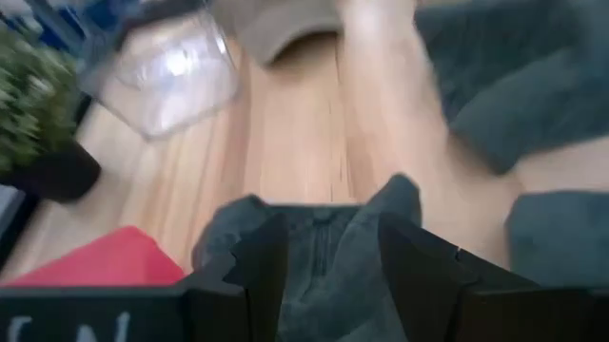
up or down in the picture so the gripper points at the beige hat up
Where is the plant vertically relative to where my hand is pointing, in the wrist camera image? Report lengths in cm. up: 5.2 cm
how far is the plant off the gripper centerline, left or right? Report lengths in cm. left: 25.2 cm
